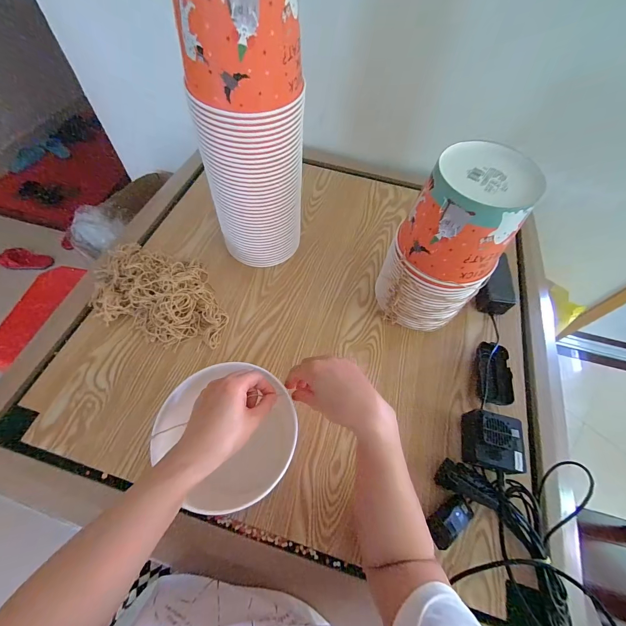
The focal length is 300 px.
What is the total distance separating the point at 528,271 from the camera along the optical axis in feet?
2.136

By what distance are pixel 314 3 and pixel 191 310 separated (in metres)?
0.716

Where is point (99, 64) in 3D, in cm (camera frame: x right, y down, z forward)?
(-63.6, -74.0, 88.6)

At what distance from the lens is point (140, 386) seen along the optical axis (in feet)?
1.607

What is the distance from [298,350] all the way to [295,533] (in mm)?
269

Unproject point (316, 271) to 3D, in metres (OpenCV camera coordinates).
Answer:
(0.008, -0.088, 0.627)

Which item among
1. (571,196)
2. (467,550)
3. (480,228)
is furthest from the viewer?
(571,196)

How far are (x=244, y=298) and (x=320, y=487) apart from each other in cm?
35.3

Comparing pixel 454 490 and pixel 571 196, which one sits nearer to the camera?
pixel 454 490

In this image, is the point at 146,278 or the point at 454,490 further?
the point at 146,278

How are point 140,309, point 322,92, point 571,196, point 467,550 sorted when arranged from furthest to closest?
point 571,196, point 322,92, point 140,309, point 467,550

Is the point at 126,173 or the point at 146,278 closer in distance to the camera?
the point at 146,278

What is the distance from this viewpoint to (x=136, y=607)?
0.302 meters

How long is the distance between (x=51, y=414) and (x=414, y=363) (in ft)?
1.959

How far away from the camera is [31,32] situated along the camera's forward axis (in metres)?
0.798

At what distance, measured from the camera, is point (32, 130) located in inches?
36.16

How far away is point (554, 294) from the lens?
2.976ft

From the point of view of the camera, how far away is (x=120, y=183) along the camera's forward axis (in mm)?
1125

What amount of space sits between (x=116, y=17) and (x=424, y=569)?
142.5 cm

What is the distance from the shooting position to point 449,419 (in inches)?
19.29

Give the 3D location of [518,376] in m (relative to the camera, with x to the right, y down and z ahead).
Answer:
(0.359, 0.112, 0.519)

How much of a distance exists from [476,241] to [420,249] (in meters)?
0.072

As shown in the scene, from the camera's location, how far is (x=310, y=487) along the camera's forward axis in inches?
17.07
